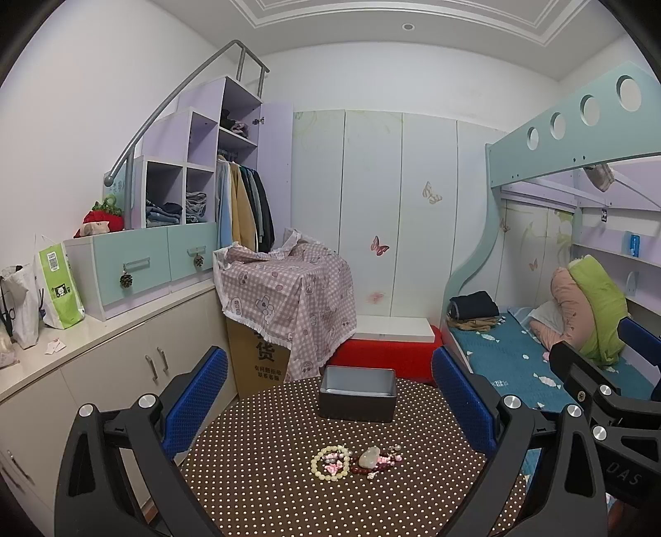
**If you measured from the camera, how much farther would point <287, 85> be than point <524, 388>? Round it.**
0.8 metres

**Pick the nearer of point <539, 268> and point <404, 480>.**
point <404, 480>

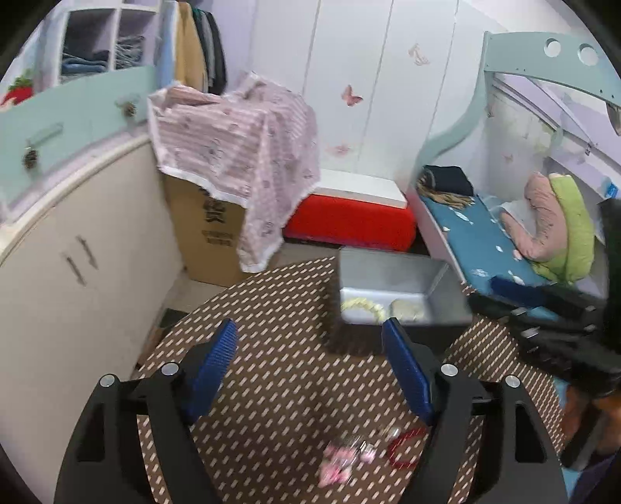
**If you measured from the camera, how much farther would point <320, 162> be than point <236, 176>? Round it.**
0.8 metres

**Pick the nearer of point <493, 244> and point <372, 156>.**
point <493, 244>

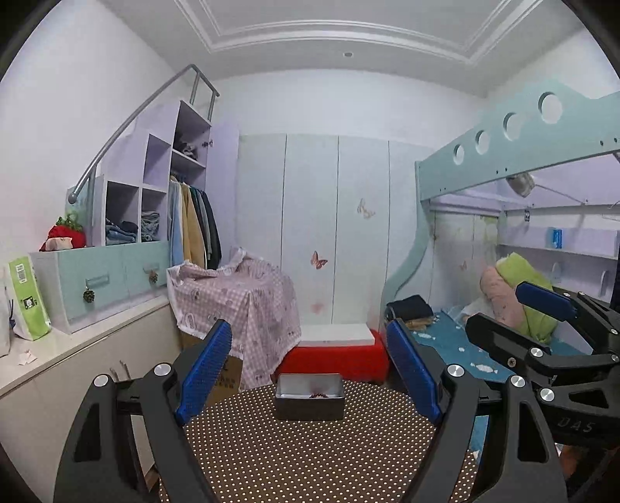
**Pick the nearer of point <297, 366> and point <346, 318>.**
point <297, 366>

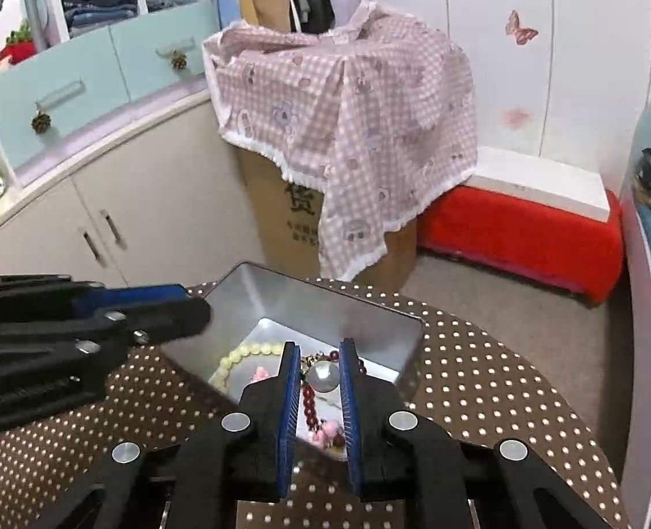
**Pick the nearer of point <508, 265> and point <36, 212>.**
point <36, 212>

